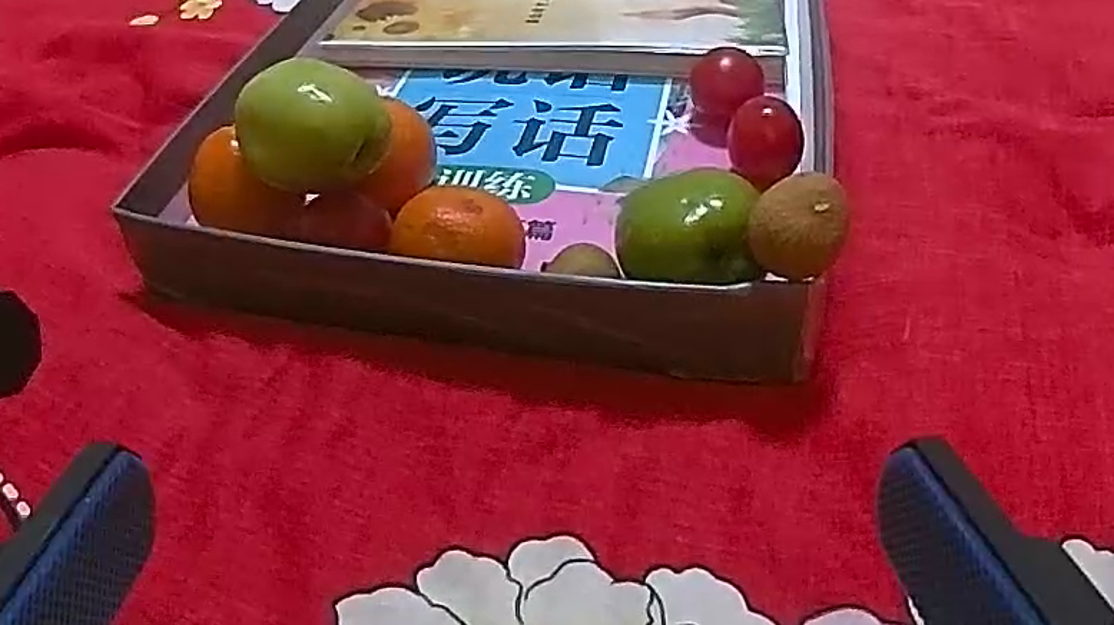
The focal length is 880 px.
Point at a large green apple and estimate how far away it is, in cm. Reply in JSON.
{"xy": [312, 125], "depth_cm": 25.2}
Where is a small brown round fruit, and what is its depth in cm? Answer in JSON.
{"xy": [798, 228], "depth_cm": 20.6}
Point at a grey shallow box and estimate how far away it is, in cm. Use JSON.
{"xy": [693, 331], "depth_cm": 22.7}
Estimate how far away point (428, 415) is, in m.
0.24
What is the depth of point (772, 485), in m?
0.20
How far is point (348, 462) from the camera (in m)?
0.23
